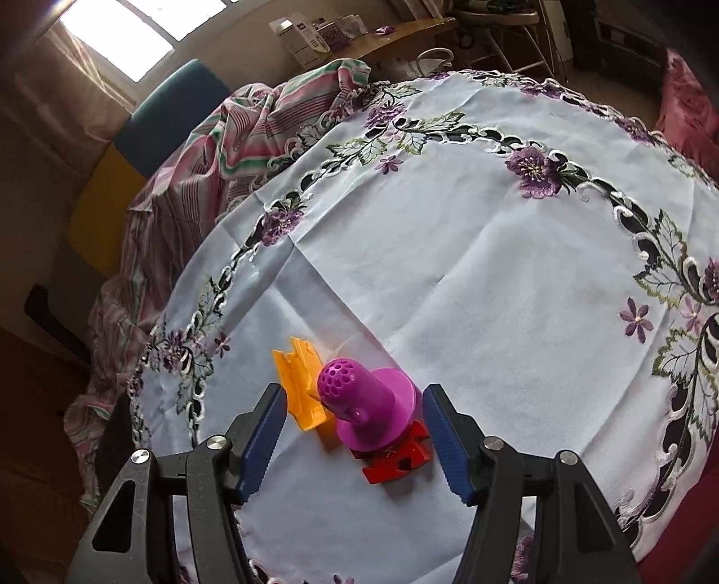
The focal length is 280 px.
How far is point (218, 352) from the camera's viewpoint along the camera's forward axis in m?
0.282

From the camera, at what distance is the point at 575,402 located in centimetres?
11.3

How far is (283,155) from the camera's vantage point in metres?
0.365

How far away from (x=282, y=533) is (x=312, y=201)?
335 millimetres

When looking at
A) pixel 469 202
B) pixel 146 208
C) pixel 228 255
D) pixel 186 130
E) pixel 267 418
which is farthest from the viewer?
pixel 186 130

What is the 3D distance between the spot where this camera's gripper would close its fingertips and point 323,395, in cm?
2.2

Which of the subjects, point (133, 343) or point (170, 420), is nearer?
point (170, 420)

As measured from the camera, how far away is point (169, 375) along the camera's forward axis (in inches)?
12.59

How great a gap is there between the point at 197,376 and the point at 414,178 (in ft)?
1.066

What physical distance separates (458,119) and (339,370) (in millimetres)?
305

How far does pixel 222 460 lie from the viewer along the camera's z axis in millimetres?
67

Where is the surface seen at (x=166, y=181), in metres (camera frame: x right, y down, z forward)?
(-0.376, -0.267, 0.417)

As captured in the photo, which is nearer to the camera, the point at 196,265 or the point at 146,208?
the point at 196,265

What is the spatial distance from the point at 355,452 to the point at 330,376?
0.055 meters

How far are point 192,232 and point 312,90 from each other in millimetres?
337

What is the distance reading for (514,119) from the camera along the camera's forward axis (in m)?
0.208

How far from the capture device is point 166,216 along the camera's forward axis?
0.435 metres

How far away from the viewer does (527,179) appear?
0.179m

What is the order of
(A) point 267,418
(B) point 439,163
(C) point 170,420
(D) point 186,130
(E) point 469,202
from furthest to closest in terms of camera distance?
(D) point 186,130, (C) point 170,420, (B) point 439,163, (E) point 469,202, (A) point 267,418

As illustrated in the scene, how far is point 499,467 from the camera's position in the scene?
63mm

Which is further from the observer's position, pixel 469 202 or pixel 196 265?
pixel 196 265

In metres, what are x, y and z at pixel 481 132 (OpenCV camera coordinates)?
(0.136, -0.192, 0.223)

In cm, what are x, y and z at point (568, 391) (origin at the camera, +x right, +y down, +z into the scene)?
(12.3, 4.4, 11.8)

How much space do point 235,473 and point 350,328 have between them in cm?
15.4

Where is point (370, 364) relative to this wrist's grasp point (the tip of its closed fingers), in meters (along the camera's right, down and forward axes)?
(0.011, -0.001, 0.061)

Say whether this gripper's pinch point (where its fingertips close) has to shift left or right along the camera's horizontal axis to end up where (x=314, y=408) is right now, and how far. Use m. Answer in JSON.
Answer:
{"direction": "left", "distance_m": 0.028}

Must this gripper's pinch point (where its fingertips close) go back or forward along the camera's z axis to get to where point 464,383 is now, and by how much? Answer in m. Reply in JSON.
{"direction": "forward", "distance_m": 0.024}
